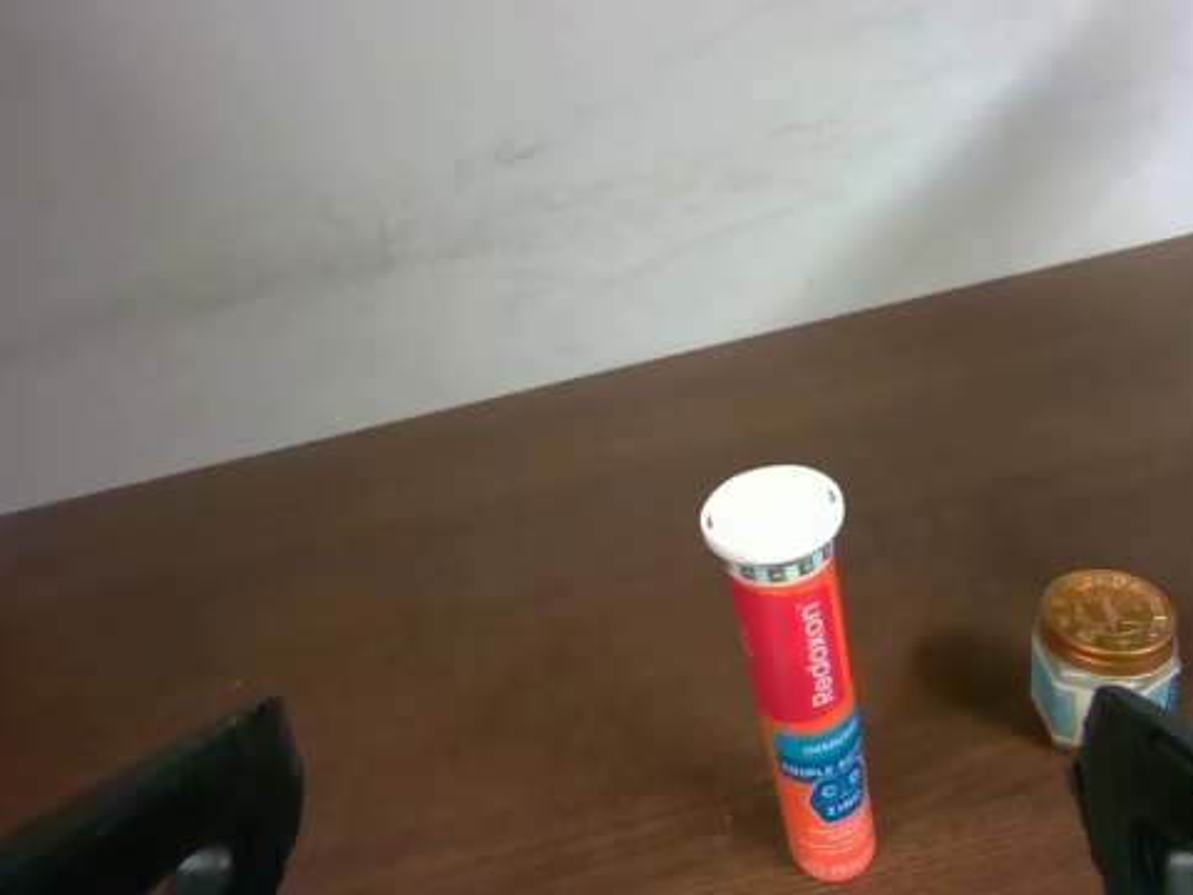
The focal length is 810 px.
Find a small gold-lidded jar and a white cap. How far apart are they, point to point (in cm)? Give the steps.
Small gold-lidded jar: at (1104, 642), depth ~ 24.0 cm
White cap: at (774, 510), depth ~ 18.3 cm
Difference in the image plane ~ 11.3 cm
Depth difference = 24.0 - 18.3 = 5.7 cm
Straight-line distance = sqrt(difference in the image plane**2 + depth difference**2) = sqrt(11.3**2 + 5.7**2) = 12.7 cm
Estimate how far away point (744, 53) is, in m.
0.529
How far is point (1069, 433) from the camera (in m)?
0.430
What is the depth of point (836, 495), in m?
0.182
